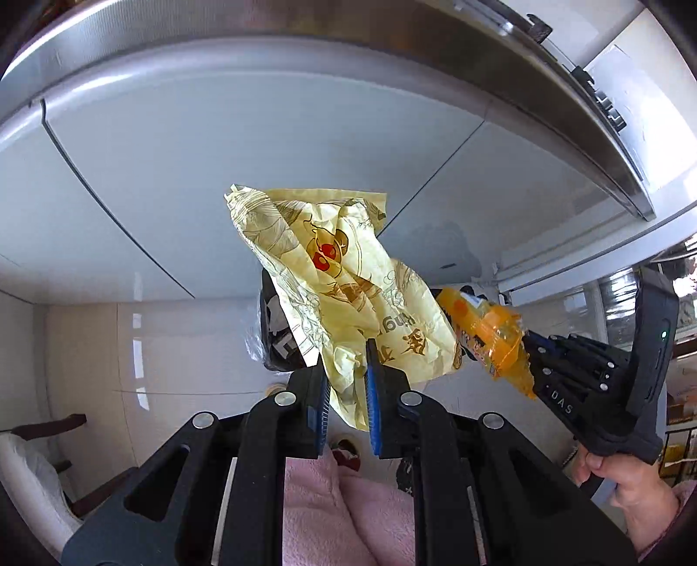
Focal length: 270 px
Prompt: how far away is point (333, 331) from the crumpled pale yellow bag at (335, 278)
In centimeters, please. Reply in plain English.
Response: About 2.7 cm apart.

Prompt: How much farther off is point (466, 200) than point (248, 139)? In centimeters, please. Reply in plain English.
Response: It's 15.2 cm farther away.

Prompt: Depth estimate for the bin, please. In centimeters, please. Reply in plain English.
Response: 54.3 cm.

